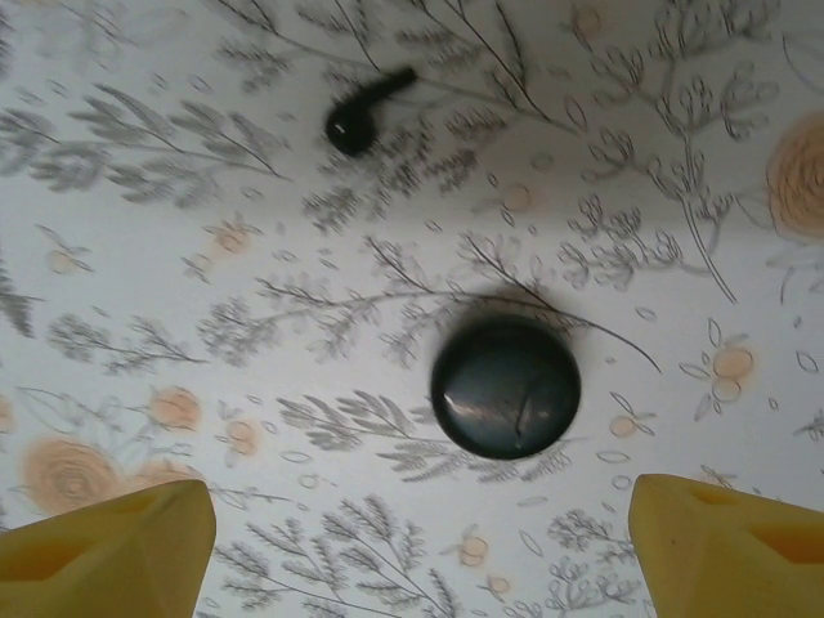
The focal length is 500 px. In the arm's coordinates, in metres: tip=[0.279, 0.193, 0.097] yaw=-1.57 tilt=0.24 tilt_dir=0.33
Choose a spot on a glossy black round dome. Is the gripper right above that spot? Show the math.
Glossy black round dome: pixel (504, 388)
Spot straight below the gripper: (435, 372)
Error right in the image ≈ 0.021 m
Error up in the image ≈ -0.004 m
Image right, in the arm's axes = (cos(yaw), sin(yaw)) = (cos(-1.57), sin(-1.57)) = (0.001, -1.000)
Image up, in the arm's axes = (-sin(yaw), cos(yaw)) = (1.000, 0.001)
Move = error right · image right + error up · image up = 0.021 · (0.001, -1.000) + (-0.004) · (1.000, 0.001) = (-0.004, -0.021) m
New position = tip + move = (0.279, 0.193) + (-0.004, -0.021) = (0.275, 0.172) m
Distance to move = √((-0.004)² + (-0.021)²) = 0.021 m
Lined up (within 0.02 m)? 0.021 ≥ 0.02, so no
